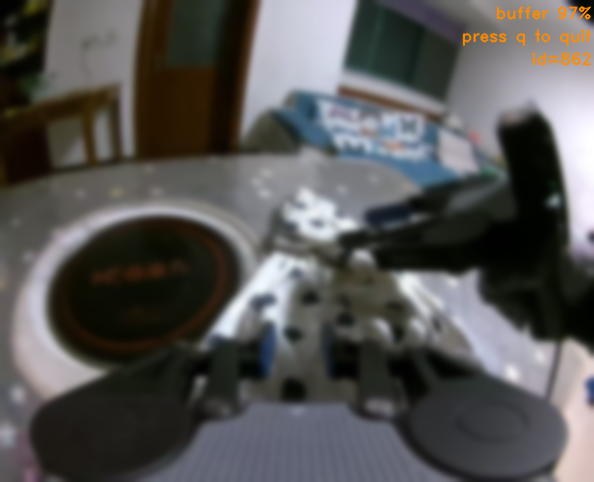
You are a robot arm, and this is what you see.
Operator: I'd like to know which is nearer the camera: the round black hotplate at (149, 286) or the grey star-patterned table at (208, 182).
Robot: Closer: the round black hotplate
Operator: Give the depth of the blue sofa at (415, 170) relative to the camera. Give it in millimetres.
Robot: Roughly 1945 millimeters.
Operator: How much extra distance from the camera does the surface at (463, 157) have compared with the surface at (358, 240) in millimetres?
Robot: That's about 2195 millimeters.
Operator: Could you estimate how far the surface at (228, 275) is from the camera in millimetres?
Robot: 290 millimeters.
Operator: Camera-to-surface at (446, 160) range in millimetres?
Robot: Approximately 2377 millimeters.
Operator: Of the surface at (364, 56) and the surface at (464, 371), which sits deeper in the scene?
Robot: The surface at (364, 56) is deeper.
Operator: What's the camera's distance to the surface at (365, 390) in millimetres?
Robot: The depth is 67 millimeters.
